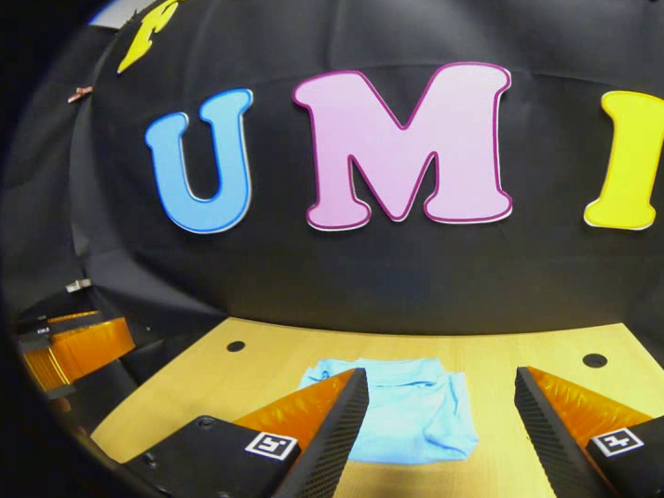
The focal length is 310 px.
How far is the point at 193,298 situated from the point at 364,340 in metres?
0.545

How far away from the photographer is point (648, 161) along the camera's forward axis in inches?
11.05

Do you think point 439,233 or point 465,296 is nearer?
point 439,233

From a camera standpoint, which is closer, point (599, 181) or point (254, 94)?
point (599, 181)

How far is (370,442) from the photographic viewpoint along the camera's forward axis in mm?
378

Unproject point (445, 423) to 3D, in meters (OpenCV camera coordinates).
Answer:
(0.151, 0.322, 0.379)

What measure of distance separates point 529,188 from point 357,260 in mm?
348

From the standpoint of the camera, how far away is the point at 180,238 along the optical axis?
0.679m

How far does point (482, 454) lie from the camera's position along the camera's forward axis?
0.965ft

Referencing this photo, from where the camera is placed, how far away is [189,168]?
1.930 feet

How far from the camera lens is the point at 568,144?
0.344 m

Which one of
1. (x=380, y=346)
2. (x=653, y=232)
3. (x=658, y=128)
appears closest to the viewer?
(x=658, y=128)

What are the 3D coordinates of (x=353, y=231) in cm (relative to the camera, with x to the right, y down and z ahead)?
(3.8, -3.6, 53.5)

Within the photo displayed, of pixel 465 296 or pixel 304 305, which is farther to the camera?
pixel 304 305

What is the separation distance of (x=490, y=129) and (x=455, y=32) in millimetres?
211

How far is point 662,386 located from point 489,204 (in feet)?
1.759

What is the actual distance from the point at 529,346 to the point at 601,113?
0.563 meters

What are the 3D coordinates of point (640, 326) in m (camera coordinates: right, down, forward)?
(0.716, 0.238, 0.409)

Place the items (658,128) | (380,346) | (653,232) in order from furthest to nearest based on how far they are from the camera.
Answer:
(380,346), (653,232), (658,128)

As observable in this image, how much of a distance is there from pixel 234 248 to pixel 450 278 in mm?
478

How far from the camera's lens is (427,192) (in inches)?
18.05

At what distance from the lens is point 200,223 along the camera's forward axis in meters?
0.635

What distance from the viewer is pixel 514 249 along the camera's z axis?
1.504 ft
